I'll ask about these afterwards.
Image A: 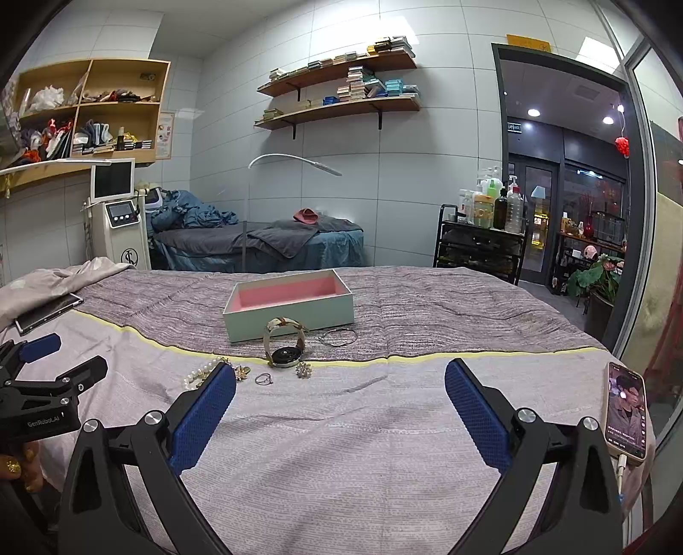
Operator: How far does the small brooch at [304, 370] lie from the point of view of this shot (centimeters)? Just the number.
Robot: 29.4
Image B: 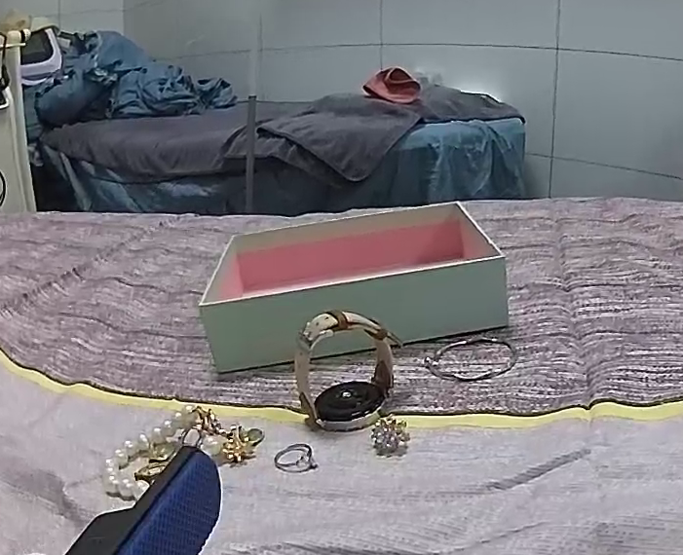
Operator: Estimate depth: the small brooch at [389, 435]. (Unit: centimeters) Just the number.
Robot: 28.3
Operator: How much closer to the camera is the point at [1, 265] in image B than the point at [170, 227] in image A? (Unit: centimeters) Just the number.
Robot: 113.7
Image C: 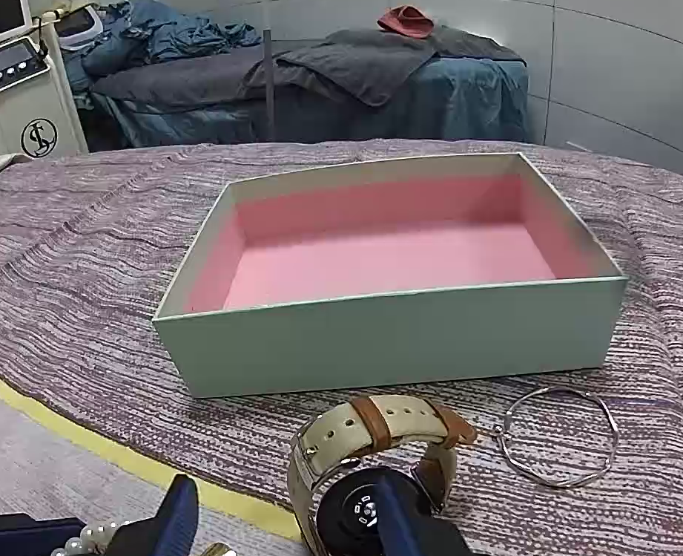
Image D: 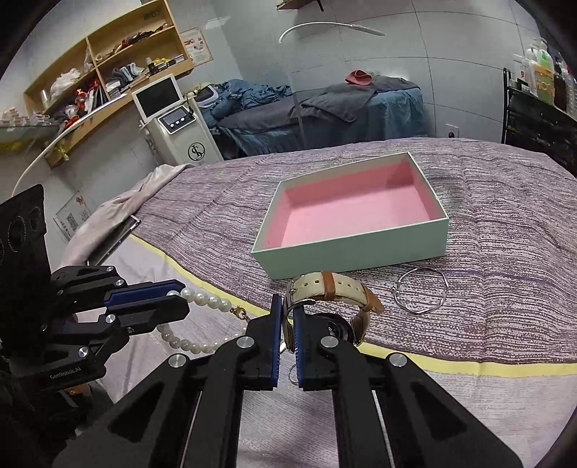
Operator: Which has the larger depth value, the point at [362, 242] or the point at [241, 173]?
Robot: point at [241, 173]
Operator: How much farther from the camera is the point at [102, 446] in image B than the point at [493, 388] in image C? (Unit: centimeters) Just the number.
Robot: 13.3
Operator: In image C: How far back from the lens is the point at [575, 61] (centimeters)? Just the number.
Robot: 108.2
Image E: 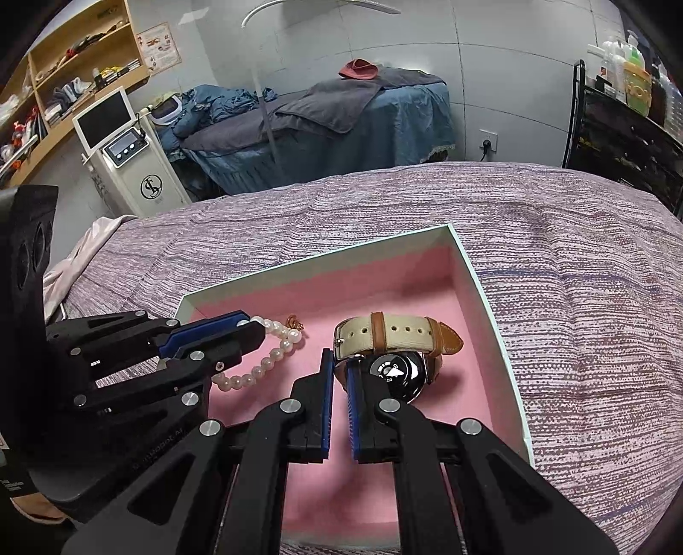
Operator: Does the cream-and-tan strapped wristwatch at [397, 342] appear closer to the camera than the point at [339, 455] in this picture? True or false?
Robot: true
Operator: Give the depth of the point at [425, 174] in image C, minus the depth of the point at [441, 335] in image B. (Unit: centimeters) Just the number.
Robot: -9.4
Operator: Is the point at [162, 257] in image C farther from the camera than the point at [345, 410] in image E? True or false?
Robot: true
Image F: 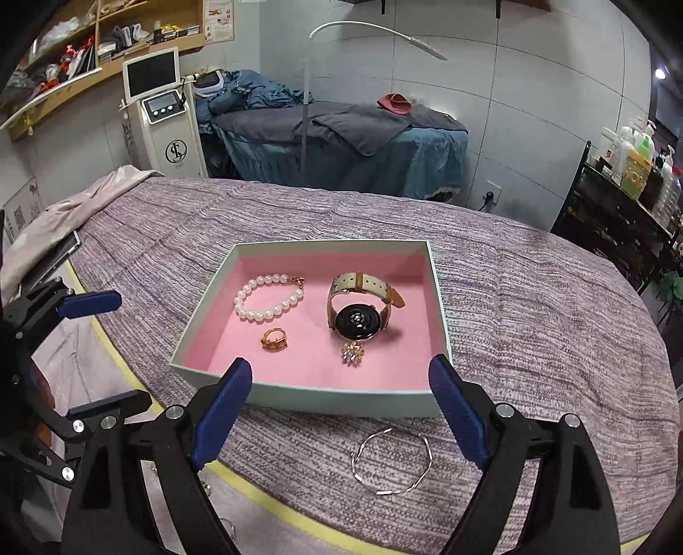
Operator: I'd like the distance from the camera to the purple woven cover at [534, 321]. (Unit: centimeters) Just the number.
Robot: 20.3
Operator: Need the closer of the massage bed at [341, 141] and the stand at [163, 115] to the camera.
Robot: massage bed
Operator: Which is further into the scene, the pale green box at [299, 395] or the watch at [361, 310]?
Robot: watch
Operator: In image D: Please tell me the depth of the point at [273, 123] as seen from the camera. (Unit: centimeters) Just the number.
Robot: 111.3
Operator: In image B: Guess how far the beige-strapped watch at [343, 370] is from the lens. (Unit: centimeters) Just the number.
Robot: 36.9
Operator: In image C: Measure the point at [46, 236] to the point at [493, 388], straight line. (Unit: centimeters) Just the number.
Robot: 40.8
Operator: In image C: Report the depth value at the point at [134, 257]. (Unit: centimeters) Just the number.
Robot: 33.0
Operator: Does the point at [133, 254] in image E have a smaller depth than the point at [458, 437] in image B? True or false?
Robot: false
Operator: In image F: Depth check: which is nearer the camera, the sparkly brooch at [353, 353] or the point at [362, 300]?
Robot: sparkly brooch at [353, 353]
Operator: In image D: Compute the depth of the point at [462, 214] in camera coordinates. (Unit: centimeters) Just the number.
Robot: 19.9
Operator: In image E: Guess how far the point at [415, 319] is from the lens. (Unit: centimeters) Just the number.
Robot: 11.0
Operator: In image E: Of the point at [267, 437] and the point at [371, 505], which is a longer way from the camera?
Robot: point at [371, 505]
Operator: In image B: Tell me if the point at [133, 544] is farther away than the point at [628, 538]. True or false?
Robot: false
